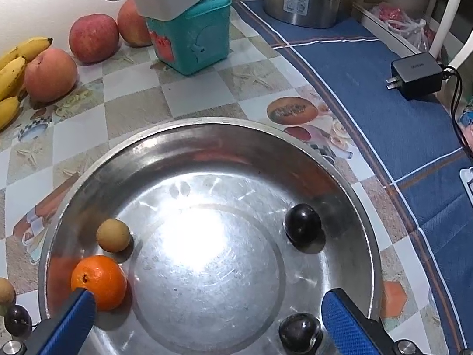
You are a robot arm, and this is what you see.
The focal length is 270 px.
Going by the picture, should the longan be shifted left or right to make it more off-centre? left
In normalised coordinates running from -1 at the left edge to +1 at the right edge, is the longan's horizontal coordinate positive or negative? negative
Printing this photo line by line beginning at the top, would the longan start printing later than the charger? yes
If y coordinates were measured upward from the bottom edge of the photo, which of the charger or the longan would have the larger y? the charger
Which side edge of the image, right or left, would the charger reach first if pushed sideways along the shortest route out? right
